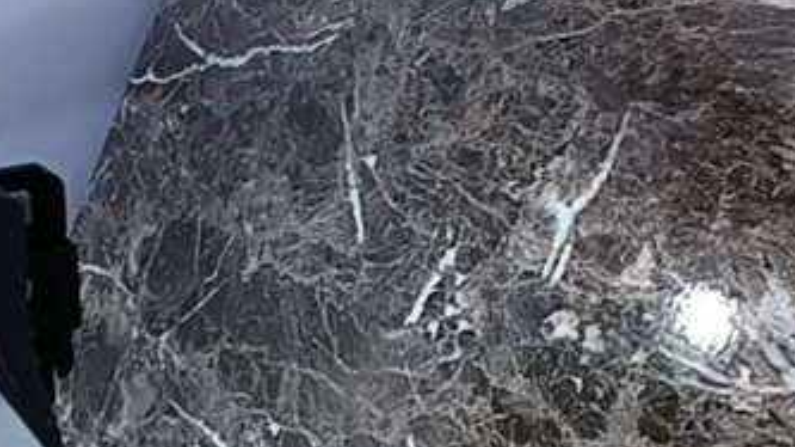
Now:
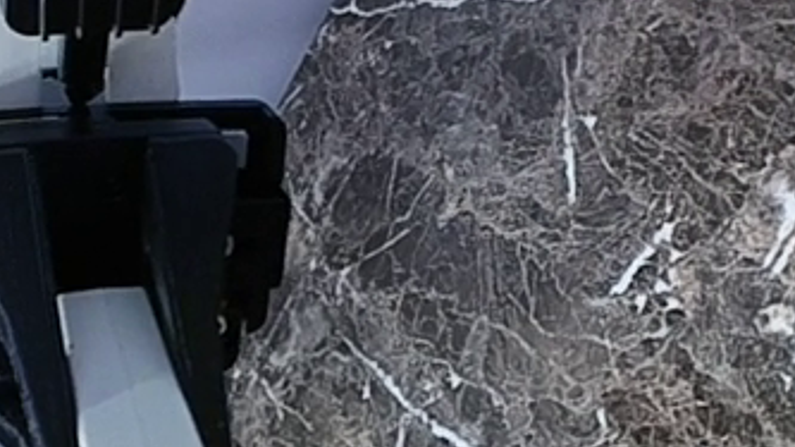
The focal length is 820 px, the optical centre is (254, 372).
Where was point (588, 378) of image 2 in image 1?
[394, 409]
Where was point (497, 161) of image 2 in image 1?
[290, 211]
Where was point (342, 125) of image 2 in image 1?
[149, 193]
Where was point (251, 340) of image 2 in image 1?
[89, 414]
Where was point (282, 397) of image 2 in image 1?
out of view
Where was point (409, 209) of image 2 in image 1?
[215, 268]
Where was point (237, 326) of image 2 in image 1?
moved
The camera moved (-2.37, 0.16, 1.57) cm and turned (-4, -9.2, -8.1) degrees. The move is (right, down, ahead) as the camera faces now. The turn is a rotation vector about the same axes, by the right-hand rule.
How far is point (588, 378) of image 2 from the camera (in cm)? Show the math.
Match in image 1: (394, 409)
Lens distortion: too large to triangulate
Estimated depth ≈ 31.5 cm
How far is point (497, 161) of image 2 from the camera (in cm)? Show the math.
Match in image 1: (290, 211)
Lens distortion: too large to triangulate
Estimated depth ≈ 39.8 cm
